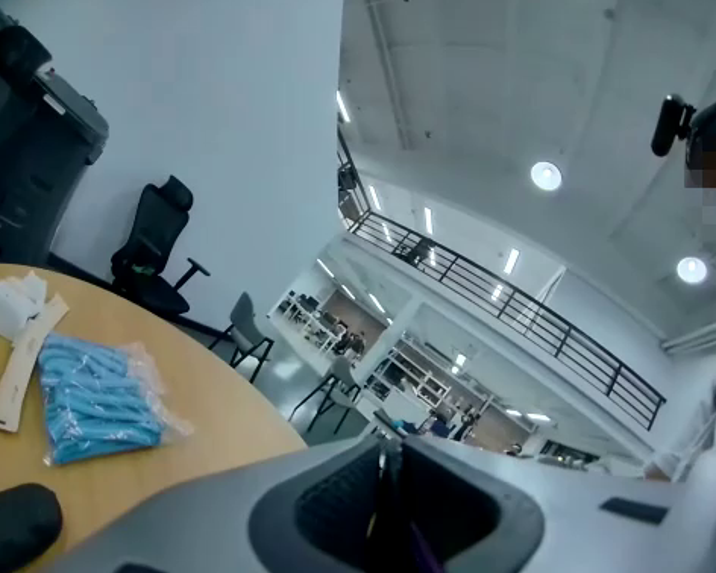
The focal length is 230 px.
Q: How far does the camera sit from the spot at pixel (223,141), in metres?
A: Maybe 1.654 m.
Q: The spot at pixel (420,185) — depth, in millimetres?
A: It's roughly 5583 mm from the lens.
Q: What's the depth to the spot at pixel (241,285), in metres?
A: 2.529 m from the camera.
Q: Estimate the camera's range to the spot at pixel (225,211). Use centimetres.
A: Approximately 198.9 cm.
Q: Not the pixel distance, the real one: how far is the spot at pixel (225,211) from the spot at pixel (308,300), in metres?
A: 5.302 m or so.
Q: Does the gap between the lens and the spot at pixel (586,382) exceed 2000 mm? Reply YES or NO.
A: YES.
